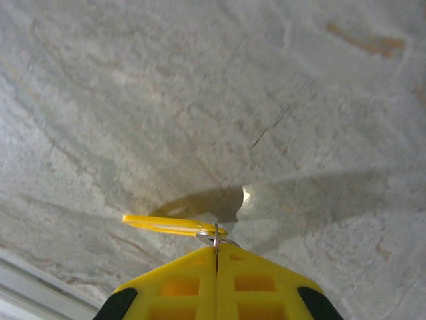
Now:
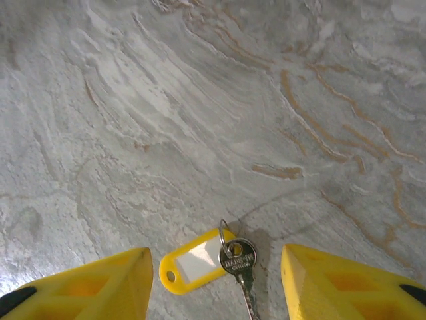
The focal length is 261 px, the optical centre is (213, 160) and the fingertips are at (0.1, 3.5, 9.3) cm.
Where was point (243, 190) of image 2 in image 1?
[299, 63]
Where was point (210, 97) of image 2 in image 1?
out of view
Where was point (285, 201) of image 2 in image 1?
[359, 90]
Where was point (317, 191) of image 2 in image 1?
[411, 83]
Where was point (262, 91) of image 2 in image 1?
out of view
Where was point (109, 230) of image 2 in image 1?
[55, 96]
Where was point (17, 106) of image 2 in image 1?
out of view
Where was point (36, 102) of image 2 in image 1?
out of view
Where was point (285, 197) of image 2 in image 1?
[362, 83]
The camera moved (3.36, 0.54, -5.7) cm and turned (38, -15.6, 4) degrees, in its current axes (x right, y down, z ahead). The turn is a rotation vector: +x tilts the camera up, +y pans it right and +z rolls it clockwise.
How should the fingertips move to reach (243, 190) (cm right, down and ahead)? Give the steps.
Same point in image 1: (299, 63)
Lens distortion: small
Corrected for the turn = (299, 63) rotated by (-38, 15.6, -4) degrees = (385, 234)
Parallax in x = 385 - 243 = 142 px
Pixels from centre = 385 - 213 = 172 px
Depth = (focal length * move right - pixels from centre * move ahead) / parallax = (261 * 3.36 - 172 * (-5.7)) / 142 = (876.96 - (-980.4)) / 142 = 1857.36 / 142 = 13.1 cm
Right of the camera = (x - centre x) * depth / focal length = (243 - 213) * 13.1 / 261 = 1.5 cm
Down from the camera = (y - centre y) * depth / focal length = (190 - 160) * 13.1 / 261 = 1.5 cm
Offset = (right, down, depth) - fingertips = (1.5, 1.5, 13.1) - (0.1, 3.5, 9.3) = (1.4, -2.0, 3.8) cm
Between the fingers? no
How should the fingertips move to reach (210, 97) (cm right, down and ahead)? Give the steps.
Same point in image 1: out of view, so can't triangulate
Depth ~ 14.3 cm
Right of the camera = (x - centre x) * depth / focal length = (210 - 213) * 14.3 / 261 = -0.2 cm
Down from the camera = (y - centre y) * depth / focal length = (97 - 160) * 14.3 / 261 = -3.5 cm
Offset = (right, down, depth) - fingertips = (-0.2, -3.5, 14.3) - (0.1, 3.5, 9.3) = (-0.3, -7.0, 5.0) cm
Between the fingers? no
